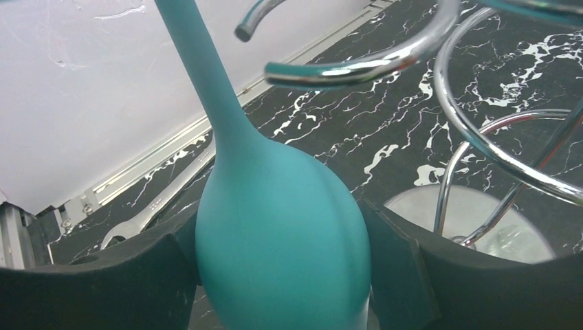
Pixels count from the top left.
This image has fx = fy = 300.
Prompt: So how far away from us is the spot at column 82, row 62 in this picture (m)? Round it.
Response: about 0.37 metres

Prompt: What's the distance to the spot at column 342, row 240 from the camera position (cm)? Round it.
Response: about 11 centimetres

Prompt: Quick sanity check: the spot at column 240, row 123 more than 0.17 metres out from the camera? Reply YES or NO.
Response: NO

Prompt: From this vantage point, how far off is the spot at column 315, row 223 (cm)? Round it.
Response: about 10 centimetres

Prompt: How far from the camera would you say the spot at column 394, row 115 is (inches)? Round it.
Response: about 14 inches

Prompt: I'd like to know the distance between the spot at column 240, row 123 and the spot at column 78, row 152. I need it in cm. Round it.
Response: about 44 centimetres

